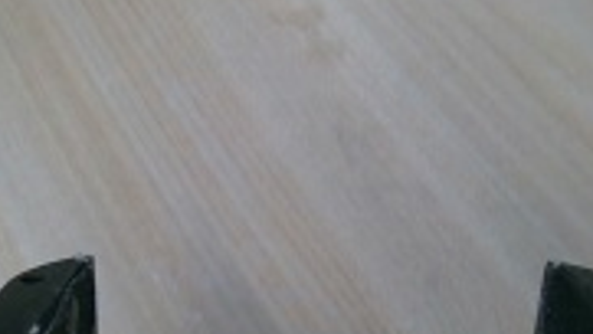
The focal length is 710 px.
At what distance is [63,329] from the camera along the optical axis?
0.081 m

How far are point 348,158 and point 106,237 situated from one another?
5.5 cm

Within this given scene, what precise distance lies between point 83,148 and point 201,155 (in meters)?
0.026

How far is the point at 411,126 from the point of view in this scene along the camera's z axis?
160mm

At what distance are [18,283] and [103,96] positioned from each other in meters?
0.082

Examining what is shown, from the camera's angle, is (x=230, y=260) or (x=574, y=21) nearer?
(x=230, y=260)

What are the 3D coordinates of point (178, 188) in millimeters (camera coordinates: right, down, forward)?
(-26, 5, 153)

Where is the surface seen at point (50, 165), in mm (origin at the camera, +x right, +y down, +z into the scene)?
(-54, 0, 155)

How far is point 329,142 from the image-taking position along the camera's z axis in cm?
15.8

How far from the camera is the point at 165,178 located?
6.05 inches

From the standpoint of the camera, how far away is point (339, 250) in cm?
14.9

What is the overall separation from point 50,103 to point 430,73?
0.281ft

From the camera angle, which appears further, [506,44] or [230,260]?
[506,44]

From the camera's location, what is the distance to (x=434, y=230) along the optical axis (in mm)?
151

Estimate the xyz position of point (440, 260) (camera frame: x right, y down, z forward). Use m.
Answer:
(0.029, 0.020, 0.148)

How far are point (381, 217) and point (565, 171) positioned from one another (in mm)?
40

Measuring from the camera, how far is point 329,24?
0.169 metres

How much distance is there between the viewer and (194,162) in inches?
6.11

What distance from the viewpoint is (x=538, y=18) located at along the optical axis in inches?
6.71

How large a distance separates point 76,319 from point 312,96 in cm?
8.9
